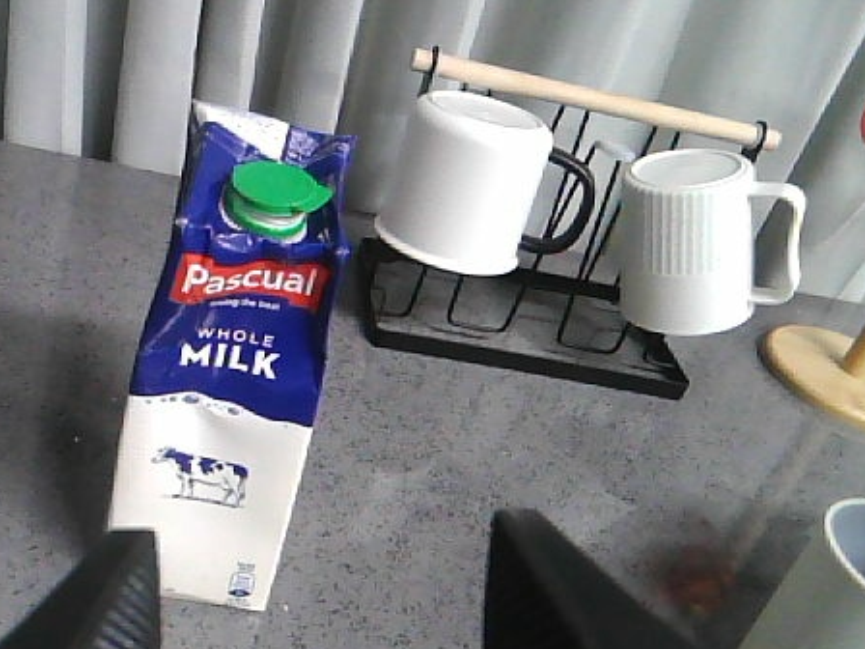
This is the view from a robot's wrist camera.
Query: gripper aperture needed for the green cap at 269,197?
Result: ~2.9 cm
Query: Is it the cup at 686,242 or the green cap at 269,197 that's farther from the camera?
Result: the cup
